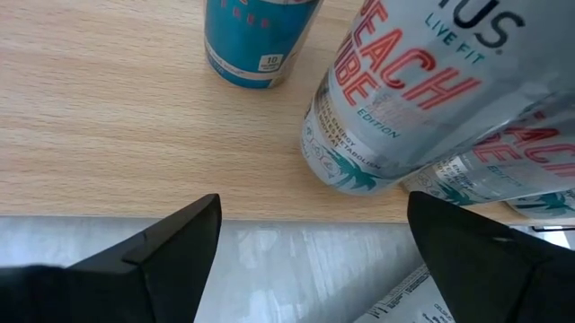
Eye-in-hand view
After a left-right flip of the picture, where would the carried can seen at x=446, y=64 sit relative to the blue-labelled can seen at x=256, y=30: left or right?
left
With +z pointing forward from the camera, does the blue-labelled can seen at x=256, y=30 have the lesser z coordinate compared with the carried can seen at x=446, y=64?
no
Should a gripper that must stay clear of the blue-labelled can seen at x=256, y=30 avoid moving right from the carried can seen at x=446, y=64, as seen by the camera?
no
